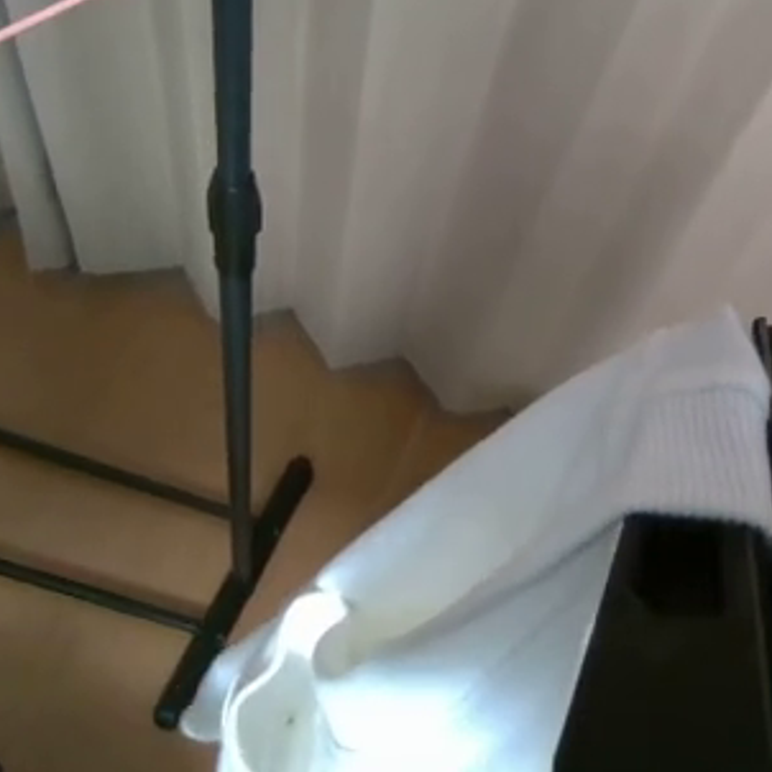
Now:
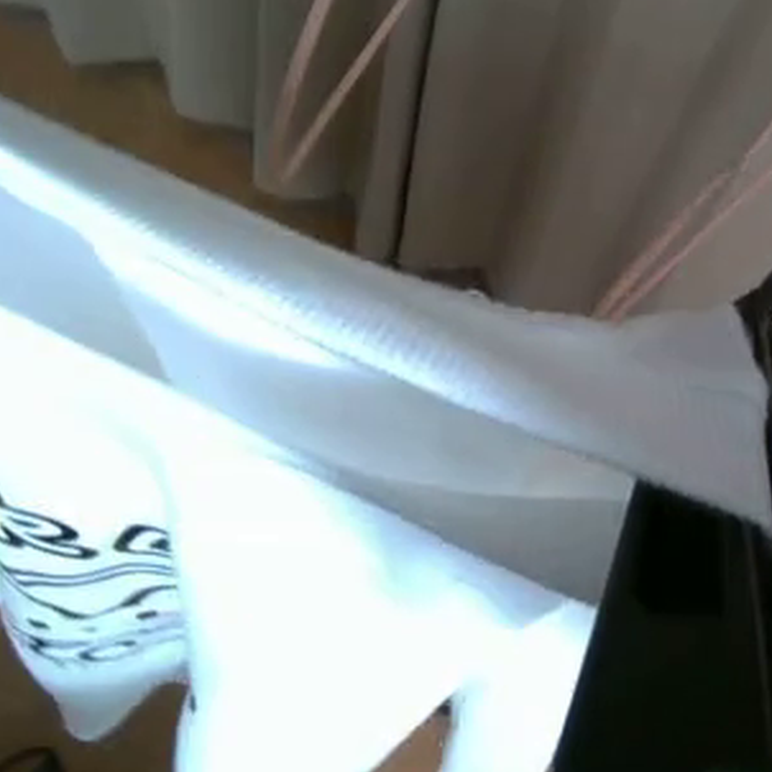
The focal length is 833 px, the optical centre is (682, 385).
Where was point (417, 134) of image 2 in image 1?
[42, 120]
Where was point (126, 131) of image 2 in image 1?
out of view
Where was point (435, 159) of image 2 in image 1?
[75, 147]
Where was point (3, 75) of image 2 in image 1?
out of view
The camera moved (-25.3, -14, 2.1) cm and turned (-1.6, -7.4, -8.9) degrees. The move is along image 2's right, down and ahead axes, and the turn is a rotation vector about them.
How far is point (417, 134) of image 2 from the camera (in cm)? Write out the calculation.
In image 1: (42, 120)
Lens distortion: too large to triangulate
Depth ~ 108.1 cm
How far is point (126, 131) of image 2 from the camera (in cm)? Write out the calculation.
In image 1: out of view, so can't triangulate
Depth ~ 129.5 cm
